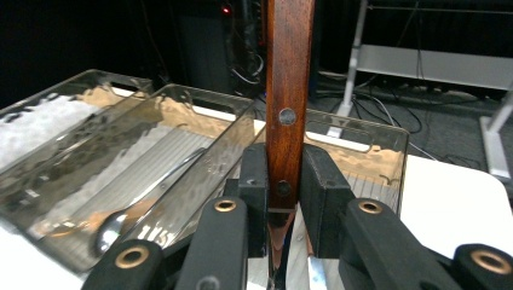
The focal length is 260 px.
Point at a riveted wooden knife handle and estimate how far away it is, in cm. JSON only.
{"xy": [289, 12], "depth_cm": 7.7}
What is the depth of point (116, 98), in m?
0.50
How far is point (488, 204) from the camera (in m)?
0.30
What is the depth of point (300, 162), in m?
0.09
